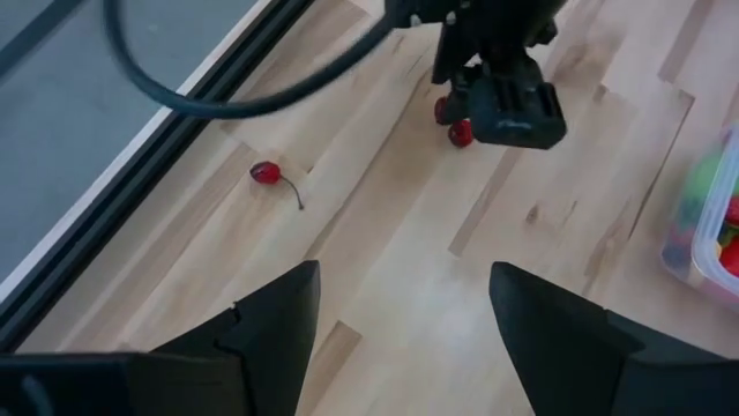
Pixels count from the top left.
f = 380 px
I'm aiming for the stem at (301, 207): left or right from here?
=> The stem at (301, 207)? left.
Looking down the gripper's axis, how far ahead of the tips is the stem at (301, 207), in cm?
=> 19.7 centimetres ahead.
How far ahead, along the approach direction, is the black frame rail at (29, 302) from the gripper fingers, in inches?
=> Roughly 5.1 inches.
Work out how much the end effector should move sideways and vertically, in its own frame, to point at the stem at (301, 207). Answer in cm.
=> Move the gripper 7.0 centimetres left and 4.7 centimetres down.
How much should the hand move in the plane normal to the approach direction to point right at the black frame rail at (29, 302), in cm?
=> You'd move 25.7 centimetres left and 9.6 centimetres down.
